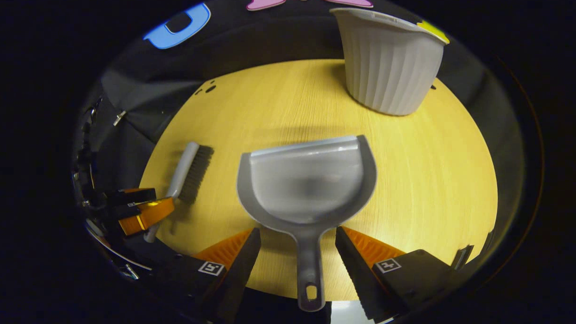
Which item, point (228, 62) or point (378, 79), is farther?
point (228, 62)

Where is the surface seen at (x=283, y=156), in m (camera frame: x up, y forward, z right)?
(0.010, 0.233, -0.006)

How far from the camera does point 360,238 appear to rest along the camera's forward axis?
0.105 m

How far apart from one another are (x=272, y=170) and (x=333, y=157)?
9.4 centimetres

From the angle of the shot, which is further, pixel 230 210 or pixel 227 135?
pixel 227 135

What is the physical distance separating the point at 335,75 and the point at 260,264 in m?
0.508

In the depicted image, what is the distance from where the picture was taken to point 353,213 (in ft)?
0.503

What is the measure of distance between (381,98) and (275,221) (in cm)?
28.4

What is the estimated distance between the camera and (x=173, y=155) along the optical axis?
1.068 ft

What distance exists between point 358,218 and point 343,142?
0.126m

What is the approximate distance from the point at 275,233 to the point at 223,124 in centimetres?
29.7

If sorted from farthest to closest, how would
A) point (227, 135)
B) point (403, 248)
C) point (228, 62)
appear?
point (228, 62) > point (227, 135) > point (403, 248)

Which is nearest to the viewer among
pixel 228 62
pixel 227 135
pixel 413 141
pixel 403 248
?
pixel 403 248

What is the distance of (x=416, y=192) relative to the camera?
0.537 feet

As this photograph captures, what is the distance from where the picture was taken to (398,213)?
0.160m

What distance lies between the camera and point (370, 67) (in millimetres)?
165

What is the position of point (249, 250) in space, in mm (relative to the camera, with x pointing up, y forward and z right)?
(-84, 103, -34)

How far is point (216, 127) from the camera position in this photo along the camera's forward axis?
1.094 ft

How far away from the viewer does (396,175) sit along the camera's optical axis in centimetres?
18.7

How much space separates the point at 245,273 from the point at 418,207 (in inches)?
9.48

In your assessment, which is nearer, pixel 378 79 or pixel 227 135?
pixel 378 79

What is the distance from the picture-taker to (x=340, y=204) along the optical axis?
0.185 m

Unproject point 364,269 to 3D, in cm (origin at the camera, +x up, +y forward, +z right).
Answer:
(-7.7, 6.2, 4.8)
